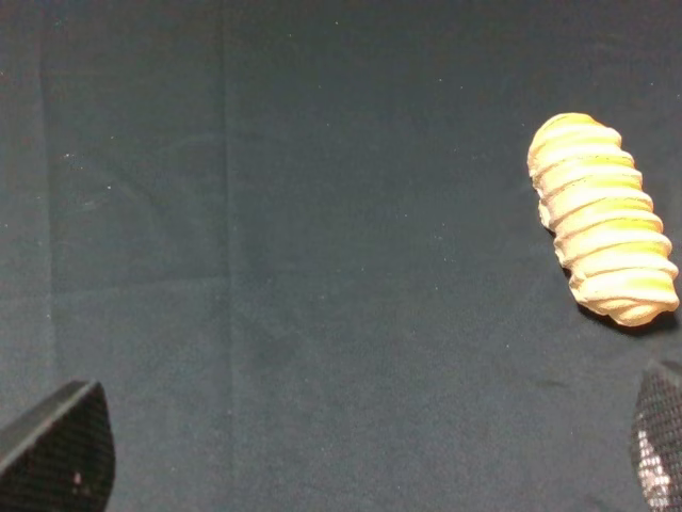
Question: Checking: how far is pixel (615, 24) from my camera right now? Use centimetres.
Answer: 52.1

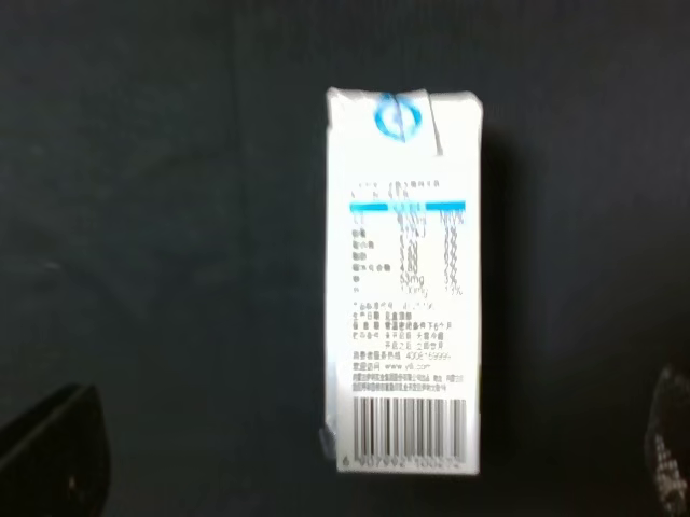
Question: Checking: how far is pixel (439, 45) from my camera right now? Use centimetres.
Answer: 24.0

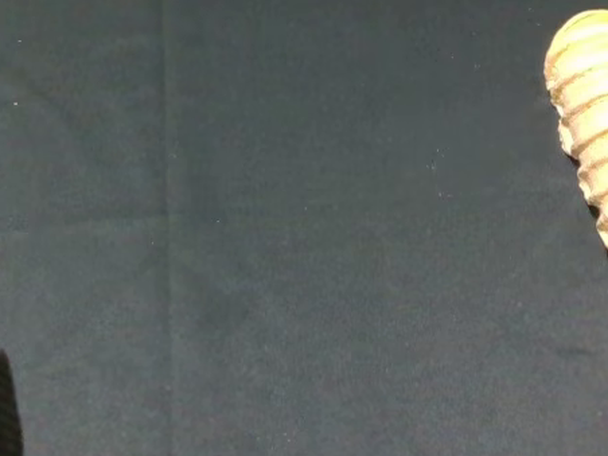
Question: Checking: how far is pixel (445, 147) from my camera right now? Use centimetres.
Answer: 41.2

